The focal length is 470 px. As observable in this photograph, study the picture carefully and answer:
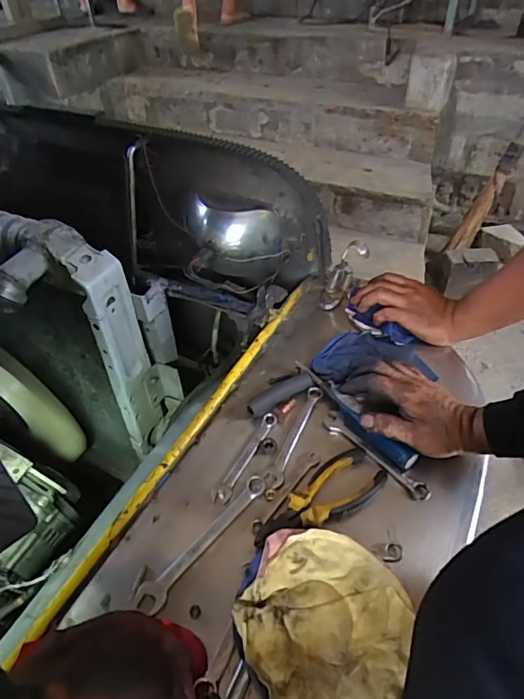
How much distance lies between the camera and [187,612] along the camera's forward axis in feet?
1.429

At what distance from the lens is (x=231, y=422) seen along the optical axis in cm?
59.2

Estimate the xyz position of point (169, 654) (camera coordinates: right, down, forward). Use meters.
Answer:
(-0.080, 0.265, 0.408)

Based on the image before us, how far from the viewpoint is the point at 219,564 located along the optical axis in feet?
1.527

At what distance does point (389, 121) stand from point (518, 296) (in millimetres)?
1866

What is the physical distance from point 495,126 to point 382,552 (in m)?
2.217

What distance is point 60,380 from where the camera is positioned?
0.959 m

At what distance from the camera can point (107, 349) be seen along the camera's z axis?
749mm

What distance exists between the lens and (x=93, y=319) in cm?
71.2

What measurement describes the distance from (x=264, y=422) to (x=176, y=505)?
140mm

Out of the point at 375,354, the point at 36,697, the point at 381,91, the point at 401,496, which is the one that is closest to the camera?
the point at 36,697

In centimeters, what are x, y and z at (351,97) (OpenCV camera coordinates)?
(42.9, -121.2, 225.5)

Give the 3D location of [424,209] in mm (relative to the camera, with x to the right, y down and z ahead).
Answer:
(684, -593, 1992)

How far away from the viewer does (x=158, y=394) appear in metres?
0.902

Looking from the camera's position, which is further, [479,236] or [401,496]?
[479,236]

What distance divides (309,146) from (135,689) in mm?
2411

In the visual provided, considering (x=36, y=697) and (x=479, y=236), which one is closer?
(x=36, y=697)

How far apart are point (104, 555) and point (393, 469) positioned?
12.62 inches

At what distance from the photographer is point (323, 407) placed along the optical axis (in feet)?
1.945

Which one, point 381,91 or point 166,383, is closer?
point 166,383

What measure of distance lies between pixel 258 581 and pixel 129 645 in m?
0.125

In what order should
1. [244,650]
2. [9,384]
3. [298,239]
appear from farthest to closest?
[9,384] > [298,239] > [244,650]

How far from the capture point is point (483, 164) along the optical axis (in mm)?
2237
